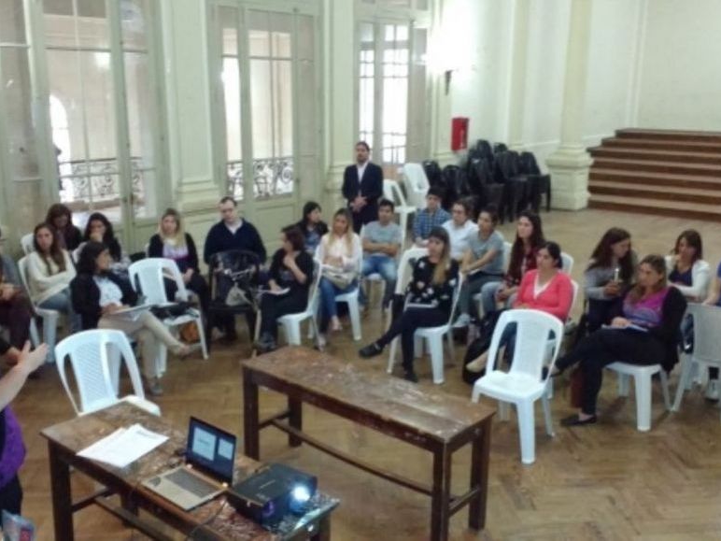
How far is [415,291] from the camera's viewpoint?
529cm

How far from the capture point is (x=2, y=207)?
243 inches

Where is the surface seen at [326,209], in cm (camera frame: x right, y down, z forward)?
(-42, -74, 914)

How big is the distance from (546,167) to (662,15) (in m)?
4.78

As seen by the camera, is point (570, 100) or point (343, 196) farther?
point (570, 100)

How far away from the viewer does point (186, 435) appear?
3.02 m

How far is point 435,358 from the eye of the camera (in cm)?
517

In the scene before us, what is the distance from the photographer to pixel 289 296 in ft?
18.5

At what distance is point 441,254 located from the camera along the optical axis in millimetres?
5252

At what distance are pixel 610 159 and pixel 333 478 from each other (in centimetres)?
1107

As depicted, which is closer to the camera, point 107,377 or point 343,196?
point 107,377

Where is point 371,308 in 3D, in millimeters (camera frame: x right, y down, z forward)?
(99, 353, 6899)

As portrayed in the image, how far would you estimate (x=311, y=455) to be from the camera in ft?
13.9

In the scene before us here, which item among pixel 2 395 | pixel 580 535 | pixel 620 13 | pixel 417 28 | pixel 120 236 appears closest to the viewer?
pixel 2 395

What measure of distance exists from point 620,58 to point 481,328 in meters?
11.1

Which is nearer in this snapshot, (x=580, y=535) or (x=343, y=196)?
(x=580, y=535)

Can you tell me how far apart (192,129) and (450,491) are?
510cm

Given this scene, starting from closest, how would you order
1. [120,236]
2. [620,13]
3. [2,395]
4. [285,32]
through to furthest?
1. [2,395]
2. [120,236]
3. [285,32]
4. [620,13]

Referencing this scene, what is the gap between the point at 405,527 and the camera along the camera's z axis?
3.52 metres

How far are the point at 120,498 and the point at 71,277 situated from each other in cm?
263

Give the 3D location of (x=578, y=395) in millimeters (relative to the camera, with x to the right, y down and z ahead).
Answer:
(1376, 790, 4732)

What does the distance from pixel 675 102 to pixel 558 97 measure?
3.31 m

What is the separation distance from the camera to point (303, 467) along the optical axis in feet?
13.4
